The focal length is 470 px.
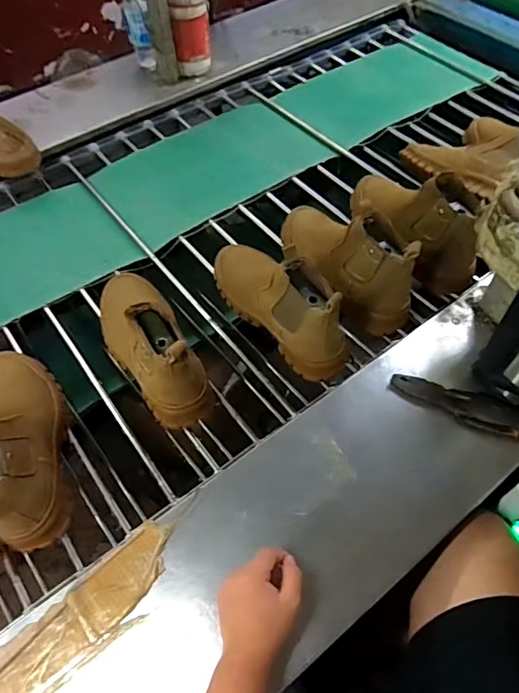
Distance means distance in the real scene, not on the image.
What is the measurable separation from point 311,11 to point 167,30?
0.53 metres

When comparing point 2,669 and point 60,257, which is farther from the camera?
point 60,257

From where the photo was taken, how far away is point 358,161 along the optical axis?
3.639ft

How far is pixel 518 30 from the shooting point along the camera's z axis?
1.49m

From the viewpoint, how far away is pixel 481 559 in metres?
0.57

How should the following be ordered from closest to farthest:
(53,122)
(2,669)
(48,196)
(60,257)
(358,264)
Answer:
(2,669)
(358,264)
(60,257)
(48,196)
(53,122)

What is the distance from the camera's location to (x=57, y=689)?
19.05 inches

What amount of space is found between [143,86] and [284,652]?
1298 mm

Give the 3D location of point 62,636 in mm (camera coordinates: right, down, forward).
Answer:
(-220, 323, 510)

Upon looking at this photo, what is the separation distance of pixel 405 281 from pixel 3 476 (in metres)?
0.59

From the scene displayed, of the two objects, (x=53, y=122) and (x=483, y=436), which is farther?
(x=53, y=122)

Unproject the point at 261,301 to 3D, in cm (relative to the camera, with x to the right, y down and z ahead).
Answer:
(0.3, -6.9, 75.2)

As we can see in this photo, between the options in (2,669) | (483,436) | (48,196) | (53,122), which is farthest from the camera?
(53,122)

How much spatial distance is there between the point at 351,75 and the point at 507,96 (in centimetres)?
42.4

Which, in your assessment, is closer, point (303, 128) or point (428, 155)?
point (428, 155)

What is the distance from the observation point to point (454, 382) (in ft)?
2.39

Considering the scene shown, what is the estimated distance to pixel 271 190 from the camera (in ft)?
3.43

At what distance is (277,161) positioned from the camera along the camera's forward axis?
1.12 metres

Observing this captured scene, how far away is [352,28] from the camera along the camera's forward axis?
1455 mm

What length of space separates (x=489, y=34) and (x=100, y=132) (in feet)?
3.90

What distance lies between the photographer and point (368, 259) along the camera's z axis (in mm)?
736

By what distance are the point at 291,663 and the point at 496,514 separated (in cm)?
34.7

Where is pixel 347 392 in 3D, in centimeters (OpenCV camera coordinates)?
(12.9, 6.8, 68.8)
